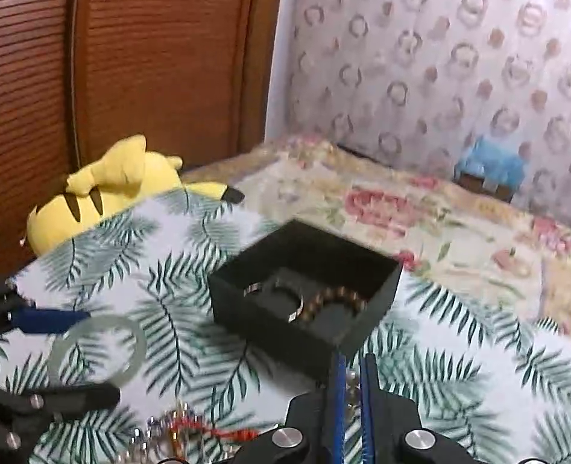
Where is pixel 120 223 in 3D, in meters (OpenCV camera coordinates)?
(-0.234, -0.017, 0.491)

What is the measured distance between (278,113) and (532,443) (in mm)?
2513

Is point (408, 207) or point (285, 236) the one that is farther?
point (408, 207)

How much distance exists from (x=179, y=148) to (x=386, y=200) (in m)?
0.767

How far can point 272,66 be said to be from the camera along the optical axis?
2386 millimetres

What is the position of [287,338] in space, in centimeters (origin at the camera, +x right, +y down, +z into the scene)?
(0.1, 8.1, 27.6)

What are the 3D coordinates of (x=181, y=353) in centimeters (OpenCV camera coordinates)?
(-9.4, 10.3, 30.5)

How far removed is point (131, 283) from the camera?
0.383 metres

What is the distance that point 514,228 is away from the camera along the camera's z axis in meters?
1.144

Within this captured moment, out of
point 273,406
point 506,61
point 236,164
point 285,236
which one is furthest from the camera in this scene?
point 506,61

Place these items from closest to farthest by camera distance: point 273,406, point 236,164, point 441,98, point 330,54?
point 273,406, point 236,164, point 441,98, point 330,54

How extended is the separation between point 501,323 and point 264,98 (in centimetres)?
235.7

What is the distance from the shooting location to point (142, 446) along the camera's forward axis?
0.223 meters

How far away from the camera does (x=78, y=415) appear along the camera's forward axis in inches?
5.94

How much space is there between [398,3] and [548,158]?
4.015ft

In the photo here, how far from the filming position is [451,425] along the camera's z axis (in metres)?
0.241

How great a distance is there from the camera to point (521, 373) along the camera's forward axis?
278 mm

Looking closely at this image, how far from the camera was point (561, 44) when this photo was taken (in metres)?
1.362

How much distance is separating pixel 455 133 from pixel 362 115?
578mm

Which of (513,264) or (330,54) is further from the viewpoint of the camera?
(330,54)

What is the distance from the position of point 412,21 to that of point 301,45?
2.411 ft

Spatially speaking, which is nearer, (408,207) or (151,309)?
(151,309)

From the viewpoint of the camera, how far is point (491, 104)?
1733 mm
